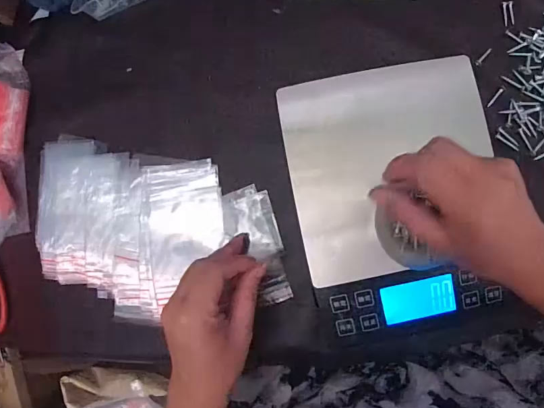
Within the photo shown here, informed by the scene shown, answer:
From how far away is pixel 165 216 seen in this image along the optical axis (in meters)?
0.372

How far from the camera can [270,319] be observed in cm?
36.3

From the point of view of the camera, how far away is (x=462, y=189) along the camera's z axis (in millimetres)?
214

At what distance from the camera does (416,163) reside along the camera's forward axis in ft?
0.757

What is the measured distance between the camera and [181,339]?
10.70 inches

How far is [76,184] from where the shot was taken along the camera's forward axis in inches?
15.46

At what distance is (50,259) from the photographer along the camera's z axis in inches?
15.27
